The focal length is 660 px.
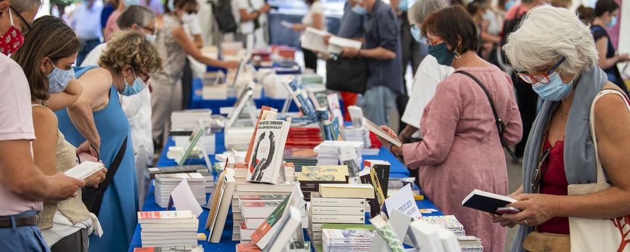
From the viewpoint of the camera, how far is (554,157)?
2.25 m

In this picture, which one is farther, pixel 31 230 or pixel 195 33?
pixel 195 33

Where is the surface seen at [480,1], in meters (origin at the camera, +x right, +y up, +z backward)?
(2.10, 1.58, -8.38)

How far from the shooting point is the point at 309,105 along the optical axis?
4055mm

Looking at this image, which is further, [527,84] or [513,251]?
[527,84]

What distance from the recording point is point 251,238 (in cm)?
229

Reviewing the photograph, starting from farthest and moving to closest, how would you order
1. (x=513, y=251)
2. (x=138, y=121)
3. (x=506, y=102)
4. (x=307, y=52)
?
(x=307, y=52) > (x=138, y=121) > (x=506, y=102) > (x=513, y=251)

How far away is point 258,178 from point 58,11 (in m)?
12.4

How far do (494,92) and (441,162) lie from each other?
40 cm

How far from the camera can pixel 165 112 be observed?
6539 mm

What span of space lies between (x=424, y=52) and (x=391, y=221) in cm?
614

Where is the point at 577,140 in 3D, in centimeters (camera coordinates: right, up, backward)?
(83, -4, -208)

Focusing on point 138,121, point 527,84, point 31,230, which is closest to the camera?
point 31,230

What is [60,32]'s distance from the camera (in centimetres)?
237

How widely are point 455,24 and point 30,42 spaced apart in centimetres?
183

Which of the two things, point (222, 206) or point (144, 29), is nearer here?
point (222, 206)

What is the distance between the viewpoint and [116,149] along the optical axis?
3207 mm

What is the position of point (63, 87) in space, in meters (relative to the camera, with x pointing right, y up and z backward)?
(-0.93, 0.14, -2.44)

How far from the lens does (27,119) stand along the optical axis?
1874 mm

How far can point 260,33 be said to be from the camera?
1216 centimetres

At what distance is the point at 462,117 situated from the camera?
9.73 feet

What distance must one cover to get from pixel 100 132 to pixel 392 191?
1.43 metres

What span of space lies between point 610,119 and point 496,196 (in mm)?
424
